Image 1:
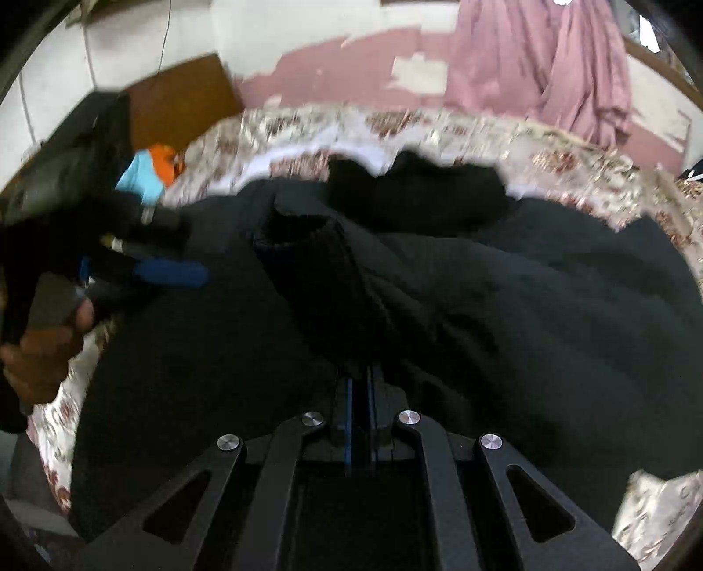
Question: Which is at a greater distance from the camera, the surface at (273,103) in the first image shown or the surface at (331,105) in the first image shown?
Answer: surface at (273,103) in the first image shown

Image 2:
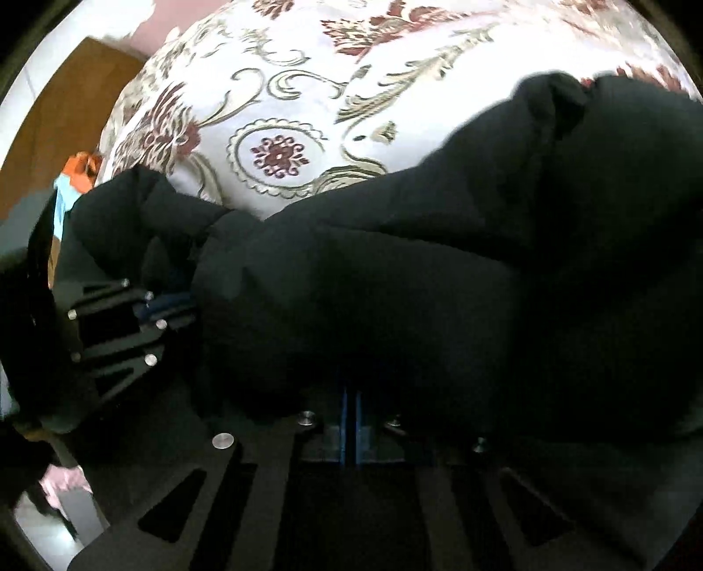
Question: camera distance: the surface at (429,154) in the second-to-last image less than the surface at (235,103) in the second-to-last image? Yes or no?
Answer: yes

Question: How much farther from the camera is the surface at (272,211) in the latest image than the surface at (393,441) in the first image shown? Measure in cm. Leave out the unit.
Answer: 10.1

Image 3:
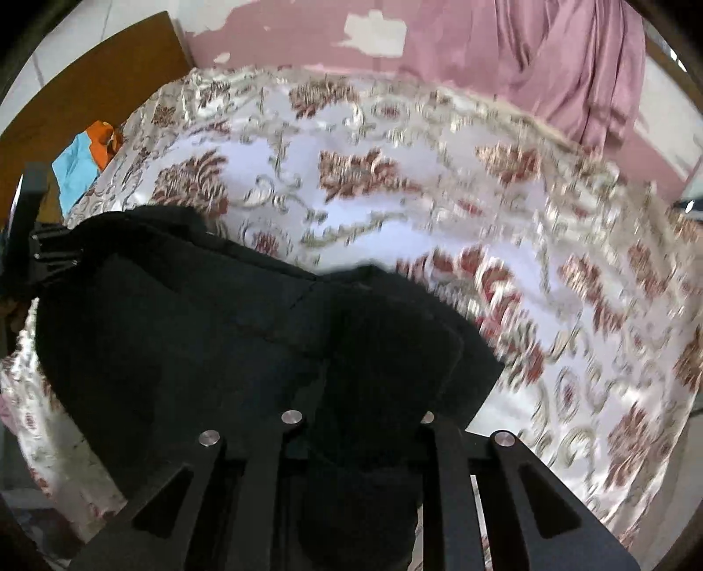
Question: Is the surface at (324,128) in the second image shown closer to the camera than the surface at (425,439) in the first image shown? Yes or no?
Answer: no

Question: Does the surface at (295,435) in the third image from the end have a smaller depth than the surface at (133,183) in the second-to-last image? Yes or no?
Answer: yes

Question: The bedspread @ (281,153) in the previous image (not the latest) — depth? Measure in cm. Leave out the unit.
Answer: 16.7

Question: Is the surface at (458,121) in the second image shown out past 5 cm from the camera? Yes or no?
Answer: yes

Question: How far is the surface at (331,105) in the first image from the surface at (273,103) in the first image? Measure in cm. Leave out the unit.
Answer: 56.3

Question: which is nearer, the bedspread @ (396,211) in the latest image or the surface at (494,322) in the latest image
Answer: surface at (494,322) in the latest image

